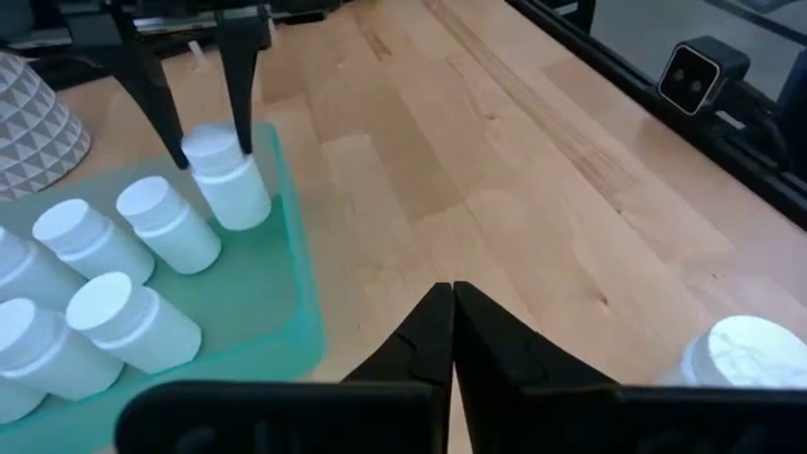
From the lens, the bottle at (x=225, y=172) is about 258 millimetres away.
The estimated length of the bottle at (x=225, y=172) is 76 millimetres.
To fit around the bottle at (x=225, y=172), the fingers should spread 37 millimetres.
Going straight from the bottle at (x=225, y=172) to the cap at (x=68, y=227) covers 109 millimetres.
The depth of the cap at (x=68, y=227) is 261 millimetres.
